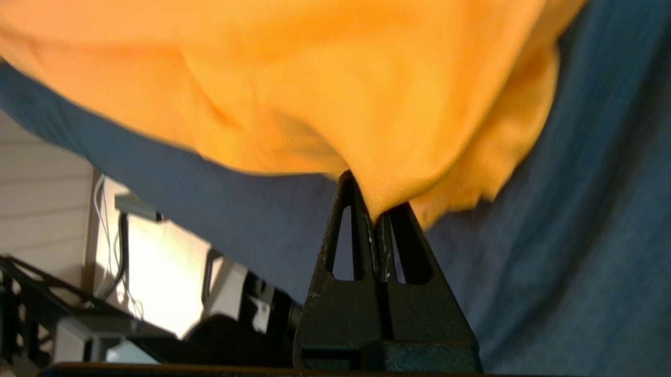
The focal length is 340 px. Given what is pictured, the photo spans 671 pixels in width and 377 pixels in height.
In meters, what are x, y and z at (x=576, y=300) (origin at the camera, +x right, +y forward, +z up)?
(0.096, 0.134, -0.045)

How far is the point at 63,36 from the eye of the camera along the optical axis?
25.4cm

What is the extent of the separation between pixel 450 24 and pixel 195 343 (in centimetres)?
44.6

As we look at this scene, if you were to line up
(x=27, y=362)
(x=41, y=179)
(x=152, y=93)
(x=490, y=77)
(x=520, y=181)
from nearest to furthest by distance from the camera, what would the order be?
1. (x=490, y=77)
2. (x=520, y=181)
3. (x=152, y=93)
4. (x=27, y=362)
5. (x=41, y=179)

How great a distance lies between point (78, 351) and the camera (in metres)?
0.38

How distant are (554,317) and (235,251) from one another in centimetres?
20.6

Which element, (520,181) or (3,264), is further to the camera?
(3,264)

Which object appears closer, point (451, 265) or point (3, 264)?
point (451, 265)

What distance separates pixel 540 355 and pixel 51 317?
0.52 meters

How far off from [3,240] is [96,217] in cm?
26.9

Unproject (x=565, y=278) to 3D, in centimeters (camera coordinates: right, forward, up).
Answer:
(9.3, 13.6, -3.7)

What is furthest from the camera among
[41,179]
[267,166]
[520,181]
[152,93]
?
[41,179]

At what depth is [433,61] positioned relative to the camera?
0.13 meters

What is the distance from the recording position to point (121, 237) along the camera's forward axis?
4.132 ft

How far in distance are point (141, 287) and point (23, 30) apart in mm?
1209

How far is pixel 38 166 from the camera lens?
3.642 feet

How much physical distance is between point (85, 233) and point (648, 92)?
1.62 meters

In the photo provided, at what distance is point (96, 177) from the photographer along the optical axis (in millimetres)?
1265

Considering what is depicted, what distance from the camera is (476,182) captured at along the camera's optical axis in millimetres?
142

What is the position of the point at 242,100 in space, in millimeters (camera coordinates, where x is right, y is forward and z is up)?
(-51, 179, 47)

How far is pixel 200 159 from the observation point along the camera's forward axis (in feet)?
0.77

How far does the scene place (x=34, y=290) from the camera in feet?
1.40

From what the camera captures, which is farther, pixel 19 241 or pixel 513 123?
pixel 19 241
